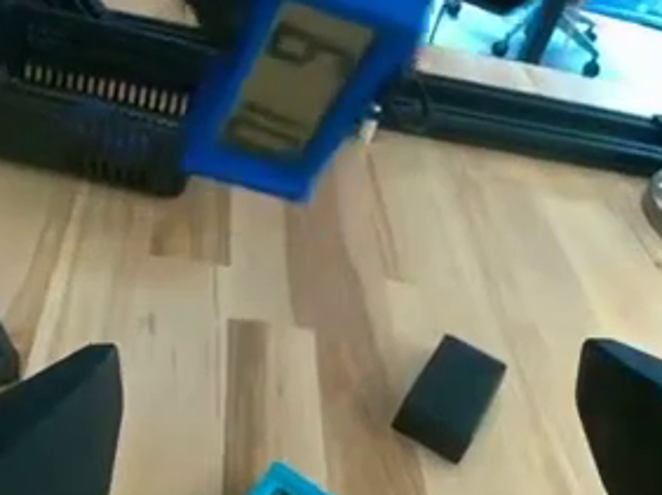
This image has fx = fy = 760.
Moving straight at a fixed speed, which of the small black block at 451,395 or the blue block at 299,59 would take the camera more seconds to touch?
the small black block

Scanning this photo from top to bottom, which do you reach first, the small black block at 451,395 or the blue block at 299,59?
the blue block

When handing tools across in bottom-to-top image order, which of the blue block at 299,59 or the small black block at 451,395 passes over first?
the small black block

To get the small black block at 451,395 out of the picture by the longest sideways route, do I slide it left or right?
left

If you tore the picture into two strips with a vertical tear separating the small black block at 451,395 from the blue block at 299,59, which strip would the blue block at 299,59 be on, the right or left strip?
left

